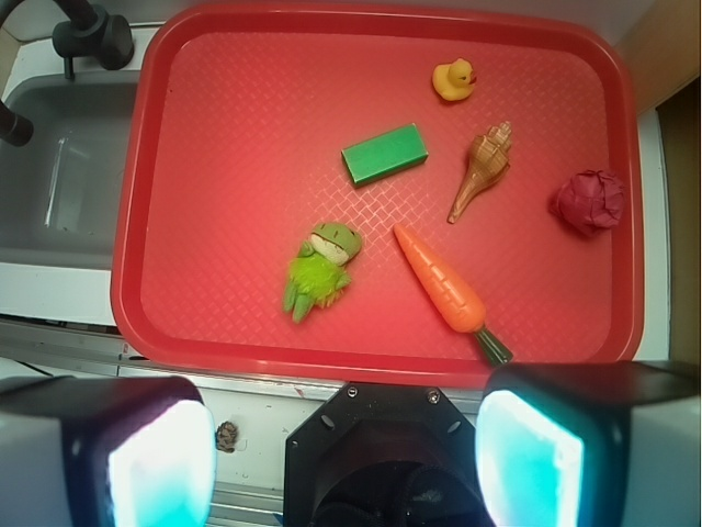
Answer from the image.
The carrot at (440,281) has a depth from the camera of 10.1 inches.
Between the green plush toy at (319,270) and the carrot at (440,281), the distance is 3.4 inches.
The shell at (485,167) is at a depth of 10.4 inches.
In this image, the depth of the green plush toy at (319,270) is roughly 9.7 inches.
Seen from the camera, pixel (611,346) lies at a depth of 10.3 inches.
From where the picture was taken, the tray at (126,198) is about 11.0 inches away.
